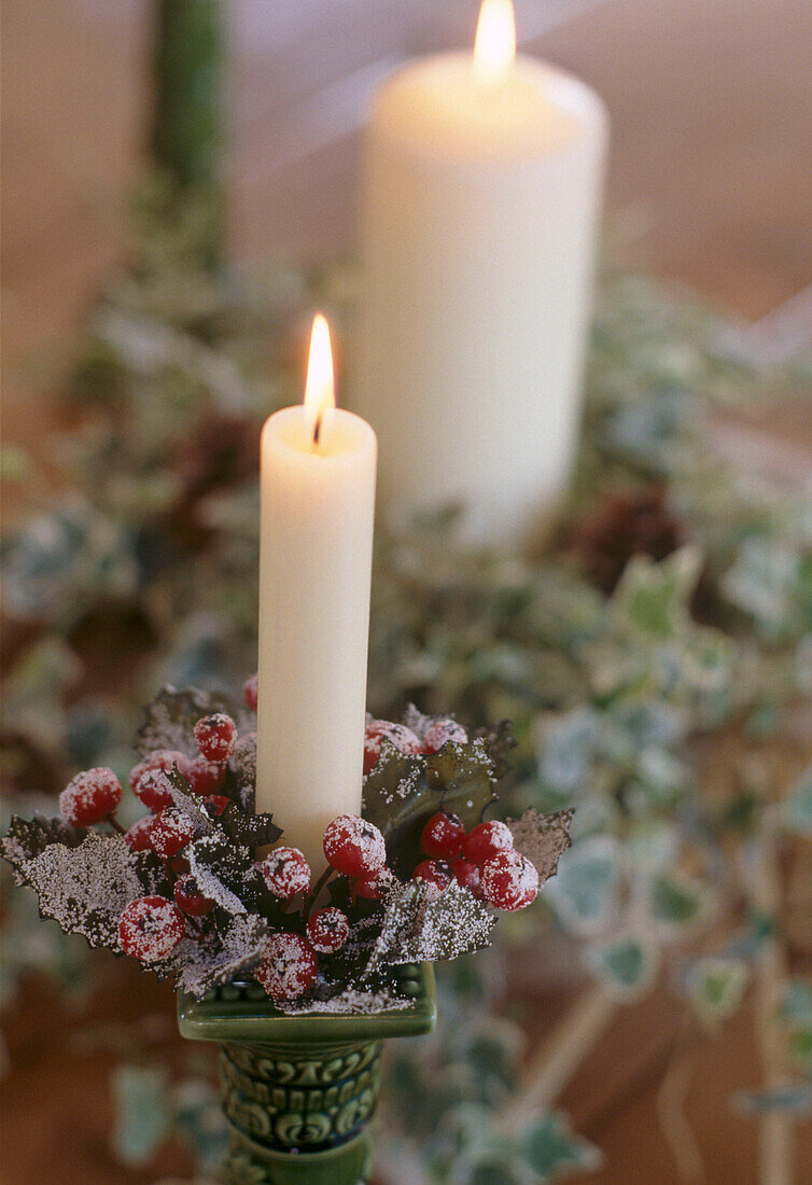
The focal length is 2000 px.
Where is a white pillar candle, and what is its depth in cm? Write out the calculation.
Pixel: (313, 607)
Endpoints: (313, 867), (322, 318)
Size in pixels = √((322 - 313)² + (867 - 318)²) = 549 px
True size ≈ 10.8 cm
Depth = focal length × true size / size in pixels = 2000 × 10.8 / 549 = 39.3 cm
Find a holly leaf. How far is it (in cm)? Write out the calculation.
Pixel: (425, 794)
Endpoints: (375, 825), (490, 755)
Size in pixels = √((490 - 375)² + (825 - 755)²) = 135 px
True size ≈ 2.8 cm
Depth = focal length × true size / size in pixels = 2000 × 2.8 / 135 = 41.5 cm
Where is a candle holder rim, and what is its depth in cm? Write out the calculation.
Pixel: (308, 1023)
Endpoints: (178, 1027), (436, 1009)
Size in pixels = √((436 - 178)² + (1027 - 1009)²) = 259 px
True size ≈ 5.0 cm
Depth = focal length × true size / size in pixels = 2000 × 5.0 / 259 = 38.6 cm
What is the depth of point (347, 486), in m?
0.38
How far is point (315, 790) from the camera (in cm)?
40.7
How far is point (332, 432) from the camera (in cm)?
39.0
